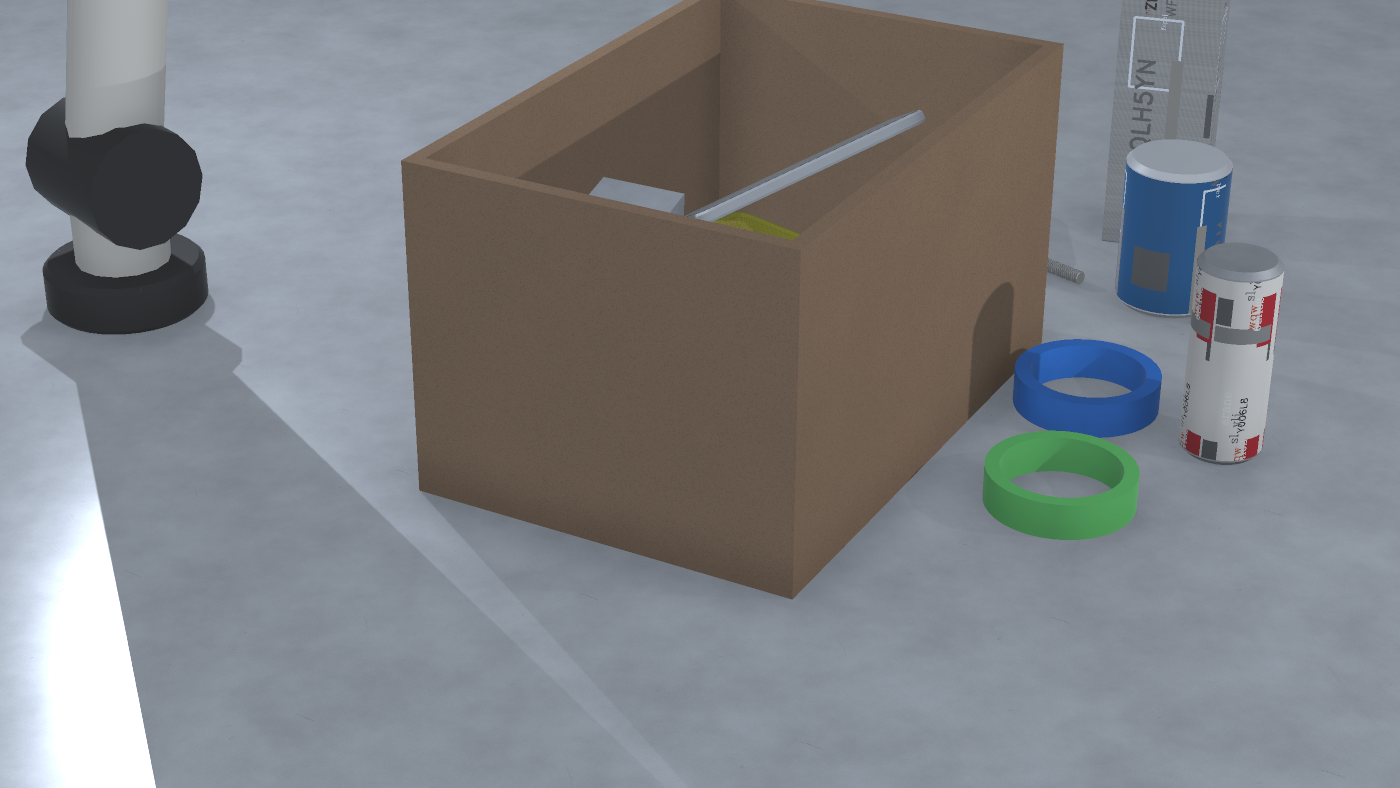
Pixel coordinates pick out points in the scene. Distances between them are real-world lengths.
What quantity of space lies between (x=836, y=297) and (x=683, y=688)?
0.233 meters

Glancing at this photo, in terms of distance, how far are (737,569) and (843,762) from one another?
0.184 metres

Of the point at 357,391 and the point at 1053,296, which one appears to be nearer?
the point at 357,391

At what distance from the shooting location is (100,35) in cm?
167.1

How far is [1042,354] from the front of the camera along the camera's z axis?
166.7 centimetres

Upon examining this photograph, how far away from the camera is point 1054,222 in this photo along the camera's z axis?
6.304 feet

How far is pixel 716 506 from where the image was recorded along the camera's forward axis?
1435 millimetres

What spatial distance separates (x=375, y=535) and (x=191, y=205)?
0.360 meters

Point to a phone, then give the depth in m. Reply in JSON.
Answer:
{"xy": [808, 167], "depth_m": 1.529}

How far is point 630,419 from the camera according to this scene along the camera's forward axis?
1.440 metres

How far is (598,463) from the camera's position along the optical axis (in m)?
1.465

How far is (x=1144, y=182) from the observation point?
1.732 meters

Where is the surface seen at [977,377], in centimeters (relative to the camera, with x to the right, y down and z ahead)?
(18.1, -1.1, 162.9)

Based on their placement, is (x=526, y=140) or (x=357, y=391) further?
(x=357, y=391)

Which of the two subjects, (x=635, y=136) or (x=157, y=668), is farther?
(x=635, y=136)

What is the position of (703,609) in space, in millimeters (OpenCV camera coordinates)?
(2, 123, 1425)

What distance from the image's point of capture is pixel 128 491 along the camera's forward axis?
1544 mm

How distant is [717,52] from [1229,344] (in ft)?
1.417
